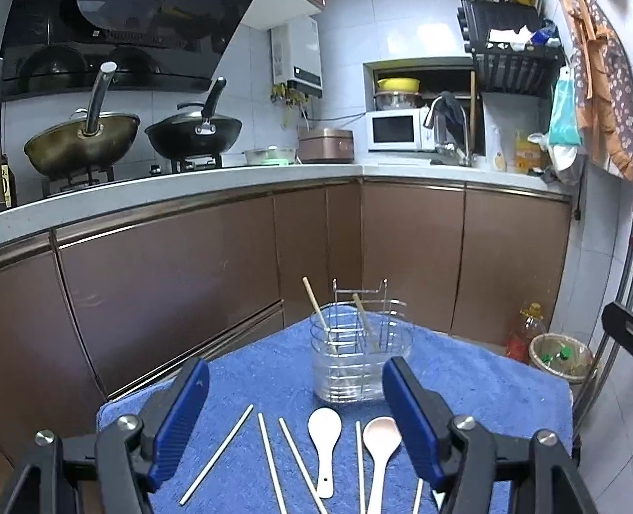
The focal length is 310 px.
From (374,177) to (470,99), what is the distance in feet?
2.51

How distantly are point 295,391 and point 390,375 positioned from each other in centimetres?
38.5

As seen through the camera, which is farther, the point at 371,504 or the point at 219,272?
the point at 219,272

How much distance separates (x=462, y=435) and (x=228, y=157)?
1425 millimetres

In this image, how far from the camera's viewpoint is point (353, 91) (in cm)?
170.7

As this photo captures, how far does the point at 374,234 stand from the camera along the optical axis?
1331mm

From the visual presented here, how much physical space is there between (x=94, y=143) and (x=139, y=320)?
0.41 metres

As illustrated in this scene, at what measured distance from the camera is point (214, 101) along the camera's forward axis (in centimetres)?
69.1

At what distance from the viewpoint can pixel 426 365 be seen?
0.50 meters

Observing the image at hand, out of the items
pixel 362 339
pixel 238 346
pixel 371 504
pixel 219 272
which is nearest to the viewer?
pixel 371 504

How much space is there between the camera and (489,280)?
110.0cm

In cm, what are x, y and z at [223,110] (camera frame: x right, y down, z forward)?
(-42.4, -69.7, 128.9)

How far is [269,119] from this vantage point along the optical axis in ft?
5.11

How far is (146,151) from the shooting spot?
1.00 meters

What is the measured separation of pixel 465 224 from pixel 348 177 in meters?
0.50

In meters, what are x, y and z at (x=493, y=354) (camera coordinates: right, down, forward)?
(0.339, 0.177, 0.494)

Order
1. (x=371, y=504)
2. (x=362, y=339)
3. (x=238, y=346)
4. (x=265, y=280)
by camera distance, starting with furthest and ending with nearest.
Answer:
1. (x=265, y=280)
2. (x=238, y=346)
3. (x=362, y=339)
4. (x=371, y=504)

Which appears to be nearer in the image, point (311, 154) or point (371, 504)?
point (371, 504)

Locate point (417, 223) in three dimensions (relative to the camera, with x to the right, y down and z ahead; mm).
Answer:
(414, -142, 1218)

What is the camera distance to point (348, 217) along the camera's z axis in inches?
48.36

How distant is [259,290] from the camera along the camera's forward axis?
0.81 metres

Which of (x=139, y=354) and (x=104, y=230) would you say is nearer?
(x=104, y=230)

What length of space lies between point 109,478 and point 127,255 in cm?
51.5
